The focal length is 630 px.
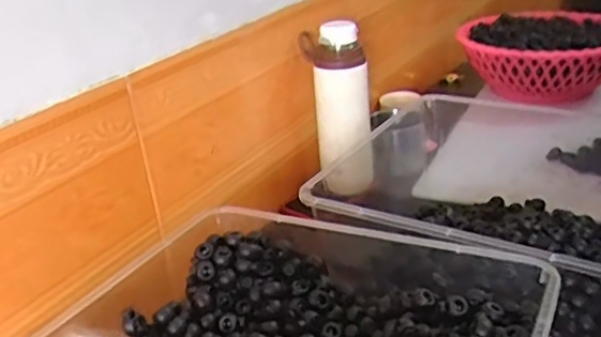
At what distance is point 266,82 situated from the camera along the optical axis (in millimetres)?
783

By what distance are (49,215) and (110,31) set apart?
0.17 metres

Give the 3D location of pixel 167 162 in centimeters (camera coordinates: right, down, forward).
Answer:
(-13.3, -0.6, 63.4)

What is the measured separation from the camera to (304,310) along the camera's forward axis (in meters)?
0.50

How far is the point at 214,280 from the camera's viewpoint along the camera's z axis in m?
0.52

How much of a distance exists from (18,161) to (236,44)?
297mm

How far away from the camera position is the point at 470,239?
479 mm

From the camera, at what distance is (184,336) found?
495mm

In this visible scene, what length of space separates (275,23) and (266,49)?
3.5cm

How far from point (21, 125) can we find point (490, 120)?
0.60 metres

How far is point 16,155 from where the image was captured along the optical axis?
0.49 metres

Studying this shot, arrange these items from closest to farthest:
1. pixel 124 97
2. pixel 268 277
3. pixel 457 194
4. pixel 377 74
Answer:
pixel 268 277
pixel 124 97
pixel 457 194
pixel 377 74

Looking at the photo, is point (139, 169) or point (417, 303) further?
point (139, 169)

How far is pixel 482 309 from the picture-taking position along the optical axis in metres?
0.44

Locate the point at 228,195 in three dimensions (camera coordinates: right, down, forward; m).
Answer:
(-0.084, 0.032, 0.741)

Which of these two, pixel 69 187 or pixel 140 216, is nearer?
pixel 69 187

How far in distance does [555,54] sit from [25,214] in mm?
779

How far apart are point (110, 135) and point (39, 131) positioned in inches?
2.93

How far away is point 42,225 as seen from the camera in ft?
1.70

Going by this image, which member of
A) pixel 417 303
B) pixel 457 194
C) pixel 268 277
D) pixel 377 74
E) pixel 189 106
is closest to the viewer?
pixel 417 303

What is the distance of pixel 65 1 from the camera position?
53.6 cm

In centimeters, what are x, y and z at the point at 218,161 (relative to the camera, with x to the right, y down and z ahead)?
(-9.2, -0.8, 70.6)
